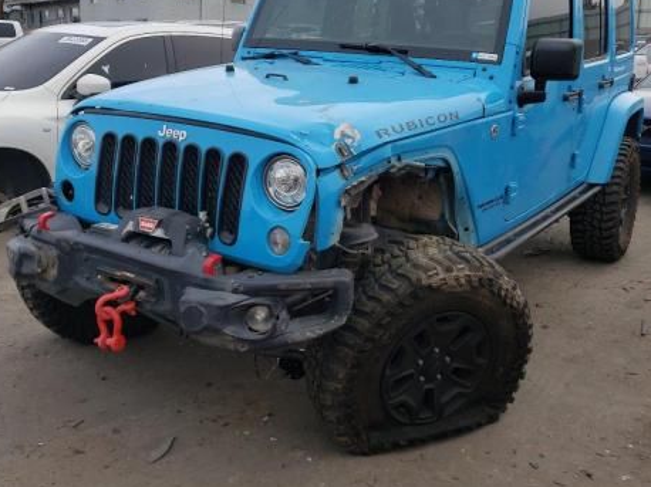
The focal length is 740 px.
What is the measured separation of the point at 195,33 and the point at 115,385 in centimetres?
412

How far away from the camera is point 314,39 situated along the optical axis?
411 cm

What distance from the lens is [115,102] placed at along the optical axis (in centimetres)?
323

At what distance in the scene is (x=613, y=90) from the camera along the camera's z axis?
17.6ft

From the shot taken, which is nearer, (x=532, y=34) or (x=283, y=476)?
(x=283, y=476)

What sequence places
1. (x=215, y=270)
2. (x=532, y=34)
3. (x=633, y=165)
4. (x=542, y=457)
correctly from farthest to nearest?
(x=633, y=165)
(x=532, y=34)
(x=542, y=457)
(x=215, y=270)

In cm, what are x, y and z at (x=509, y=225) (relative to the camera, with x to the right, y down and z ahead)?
(99, -10, 394)

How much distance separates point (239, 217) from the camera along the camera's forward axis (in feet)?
9.09

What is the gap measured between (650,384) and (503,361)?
108cm

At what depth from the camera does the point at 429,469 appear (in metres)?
3.02

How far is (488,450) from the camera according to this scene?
3156mm

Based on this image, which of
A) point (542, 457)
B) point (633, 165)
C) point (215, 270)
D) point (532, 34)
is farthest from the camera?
point (633, 165)

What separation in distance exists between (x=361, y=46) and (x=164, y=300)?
1.89 m

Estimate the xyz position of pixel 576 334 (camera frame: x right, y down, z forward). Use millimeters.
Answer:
(1502, 543, 4408)

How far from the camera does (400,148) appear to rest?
294 centimetres

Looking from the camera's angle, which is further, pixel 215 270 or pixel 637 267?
pixel 637 267

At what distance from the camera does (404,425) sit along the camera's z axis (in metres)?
3.08

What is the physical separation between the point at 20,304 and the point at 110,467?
2.04m

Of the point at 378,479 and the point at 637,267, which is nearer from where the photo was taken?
the point at 378,479

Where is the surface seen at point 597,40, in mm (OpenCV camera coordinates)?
(1876, -1400, 4982)

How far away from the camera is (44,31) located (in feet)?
21.9

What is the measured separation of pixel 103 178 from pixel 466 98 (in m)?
1.69

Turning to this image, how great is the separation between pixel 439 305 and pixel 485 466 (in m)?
0.71
